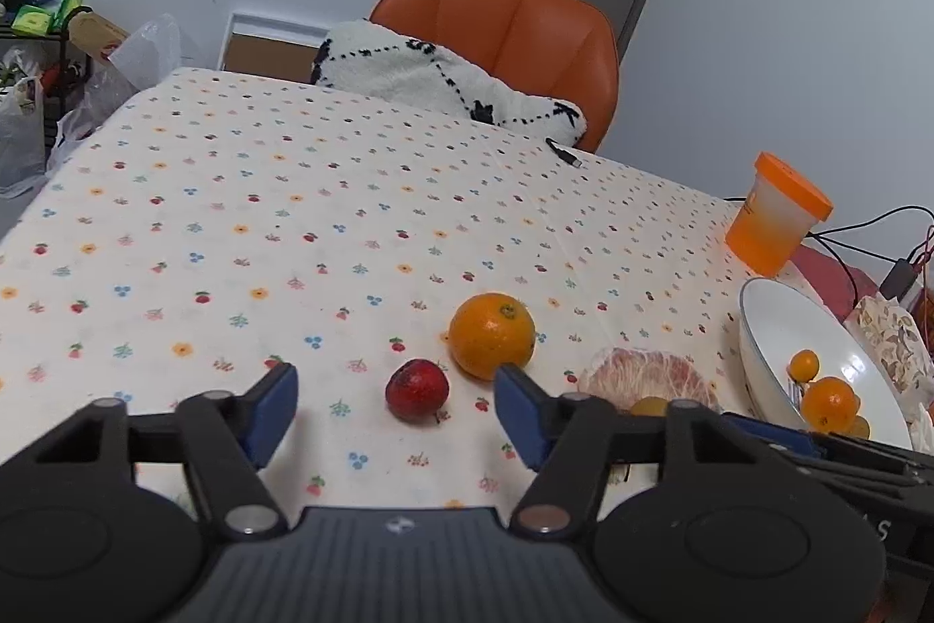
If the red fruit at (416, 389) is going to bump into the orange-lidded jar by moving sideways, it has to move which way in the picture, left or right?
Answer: right
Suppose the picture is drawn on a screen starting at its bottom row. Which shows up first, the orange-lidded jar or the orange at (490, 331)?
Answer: the orange
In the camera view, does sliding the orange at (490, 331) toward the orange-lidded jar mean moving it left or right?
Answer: right
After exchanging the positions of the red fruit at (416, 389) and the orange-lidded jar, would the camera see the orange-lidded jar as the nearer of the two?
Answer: yes
